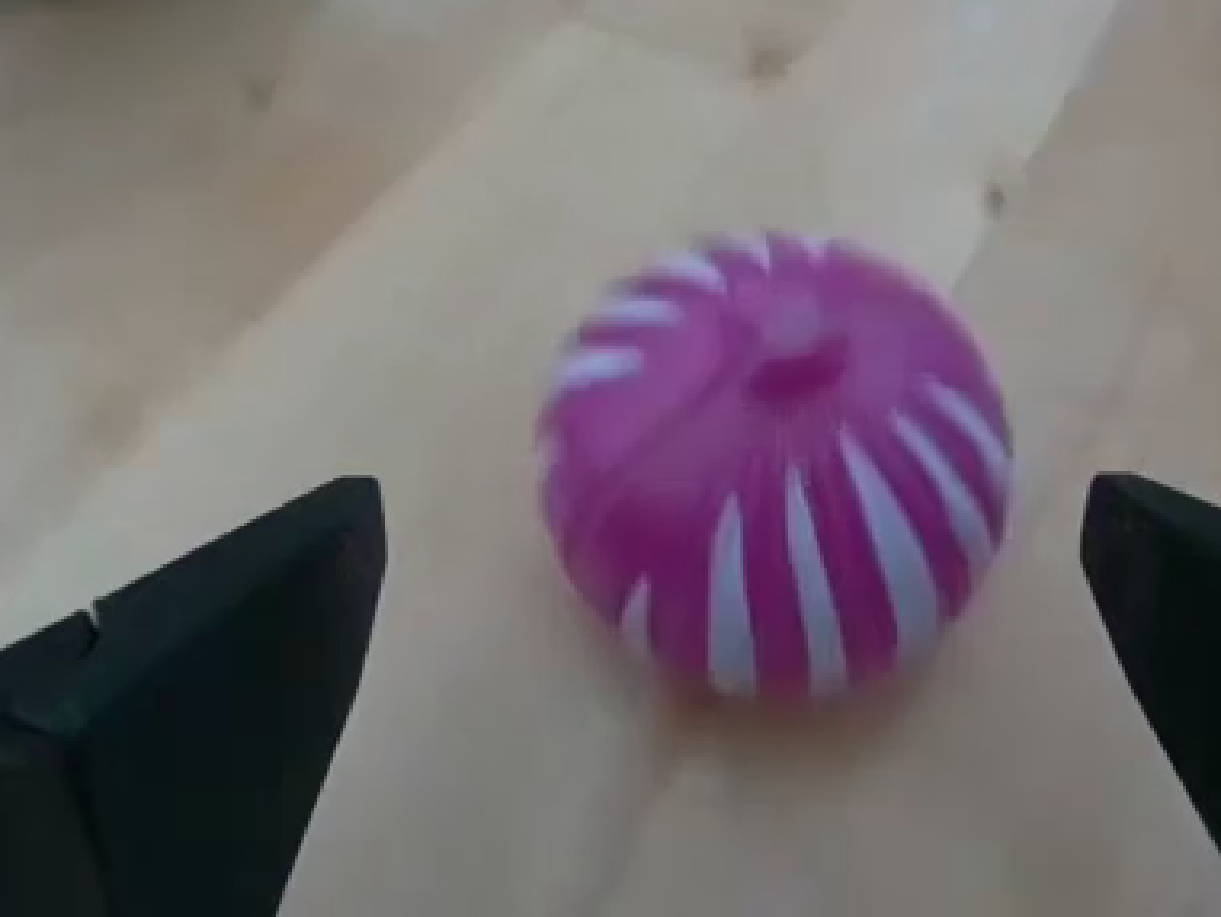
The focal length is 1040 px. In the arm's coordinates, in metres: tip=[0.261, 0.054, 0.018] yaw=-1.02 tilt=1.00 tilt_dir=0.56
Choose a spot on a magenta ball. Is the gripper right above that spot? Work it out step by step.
Magenta ball: pixel (777, 460)
Spot straight below the gripper: (744, 529)
Offset right in the image ≈ 0.003 m
Offset up in the image ≈ 0.003 m
Image right, in the arm's axes = (cos(yaw), sin(yaw)) = (cos(-1.02), sin(-1.02)) = (0.523, -0.852)
Image up, in the arm's axes = (-sin(yaw), cos(yaw)) = (0.852, 0.523)
Move = offset right * image right + offset up * image up = 0.003 * (0.523, -0.852) + 0.003 * (0.852, 0.523) = (0.004, -0.001) m
Goal = tip + move = (0.261, 0.054) + (0.004, -0.001) = (0.265, 0.053) m
Length of the move = sqrt(0.004^2 + (-0.001)^2) = 0.004 m
Lined up (within 0.02 m)? 0.004 < 0.02, so yes
